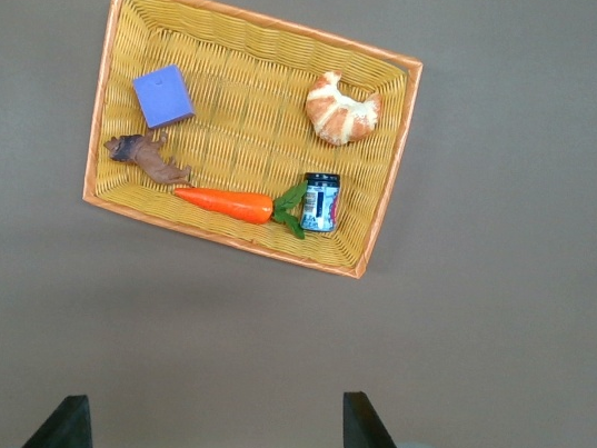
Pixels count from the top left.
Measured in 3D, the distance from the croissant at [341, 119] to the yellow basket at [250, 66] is fifteen centimetres.
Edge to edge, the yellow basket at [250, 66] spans forty centimetres.
